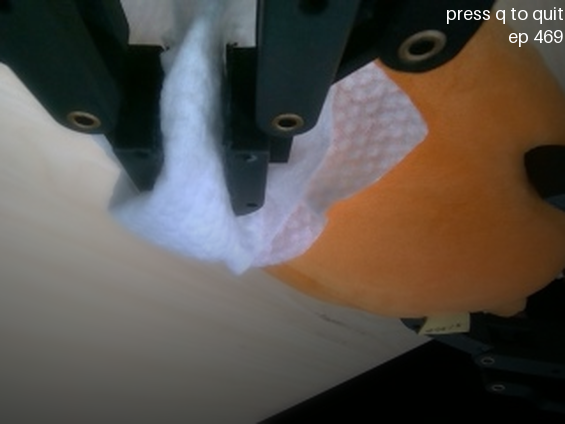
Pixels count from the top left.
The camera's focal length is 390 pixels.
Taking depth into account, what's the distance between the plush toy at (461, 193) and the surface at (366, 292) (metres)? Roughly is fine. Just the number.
0.04
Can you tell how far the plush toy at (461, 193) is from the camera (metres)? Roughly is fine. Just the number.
0.11
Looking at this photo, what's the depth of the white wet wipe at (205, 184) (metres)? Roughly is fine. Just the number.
0.09
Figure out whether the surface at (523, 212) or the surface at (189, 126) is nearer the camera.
surface at (189, 126)
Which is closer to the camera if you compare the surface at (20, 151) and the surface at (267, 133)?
surface at (267, 133)
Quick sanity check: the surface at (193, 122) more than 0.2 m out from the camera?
No.
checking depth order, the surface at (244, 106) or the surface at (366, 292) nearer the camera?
surface at (244, 106)
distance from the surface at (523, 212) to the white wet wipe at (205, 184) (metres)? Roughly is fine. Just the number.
0.10
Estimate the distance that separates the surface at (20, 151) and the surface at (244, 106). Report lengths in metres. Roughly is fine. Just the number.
0.15
